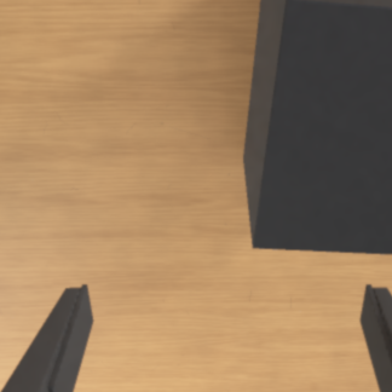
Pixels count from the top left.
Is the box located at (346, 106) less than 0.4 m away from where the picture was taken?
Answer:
Yes.
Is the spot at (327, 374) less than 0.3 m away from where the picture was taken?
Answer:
No.
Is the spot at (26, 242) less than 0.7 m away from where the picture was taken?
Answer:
Yes.
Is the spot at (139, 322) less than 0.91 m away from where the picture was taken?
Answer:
Yes.
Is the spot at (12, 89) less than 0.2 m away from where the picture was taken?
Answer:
No.
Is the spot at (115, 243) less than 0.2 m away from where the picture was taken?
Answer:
No.
